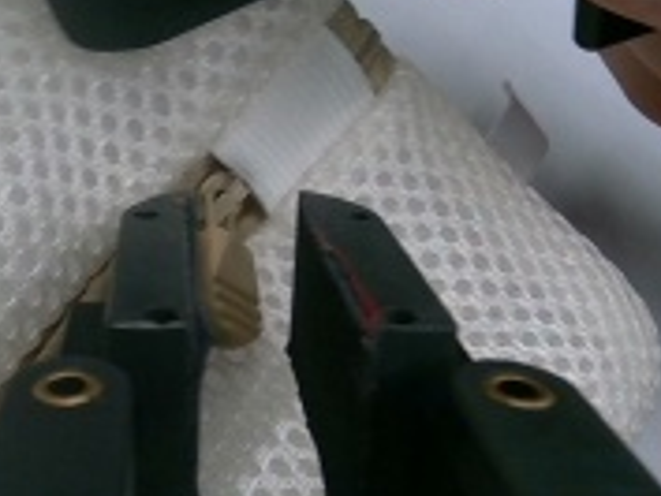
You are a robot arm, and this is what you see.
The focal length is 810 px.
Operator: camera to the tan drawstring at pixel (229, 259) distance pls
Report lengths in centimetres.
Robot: 10.2cm
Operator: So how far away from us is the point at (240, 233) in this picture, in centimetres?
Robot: 11.4cm
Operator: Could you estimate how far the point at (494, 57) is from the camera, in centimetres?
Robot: 22.0cm
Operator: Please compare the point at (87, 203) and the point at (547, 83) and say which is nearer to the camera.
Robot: the point at (87, 203)
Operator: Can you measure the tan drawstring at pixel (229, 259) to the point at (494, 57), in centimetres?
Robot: 13.9cm
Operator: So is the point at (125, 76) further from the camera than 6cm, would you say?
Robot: yes
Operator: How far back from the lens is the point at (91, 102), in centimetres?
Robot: 10.7cm
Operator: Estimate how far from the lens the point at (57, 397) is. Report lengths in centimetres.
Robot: 6.4cm
